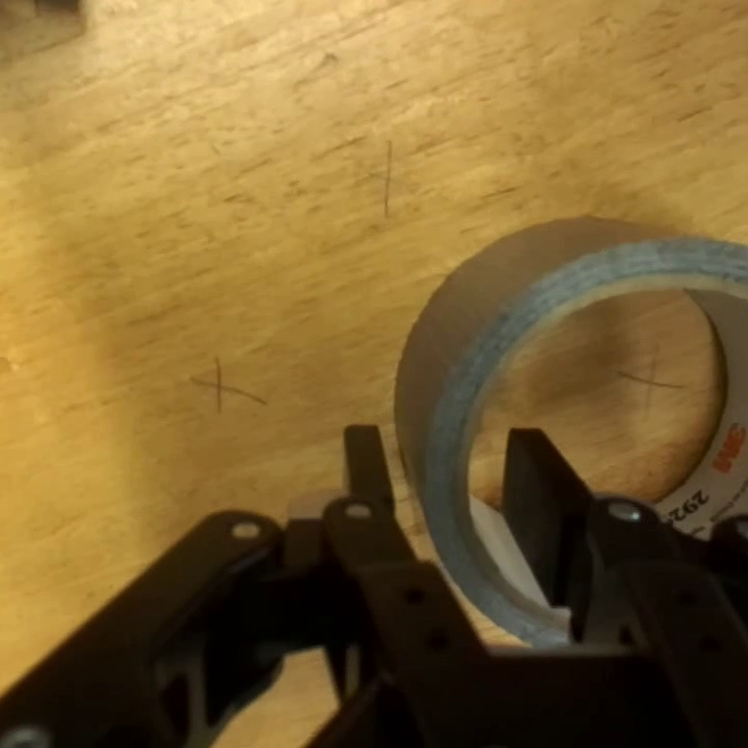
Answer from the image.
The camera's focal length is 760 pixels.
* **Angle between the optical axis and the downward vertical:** 17°
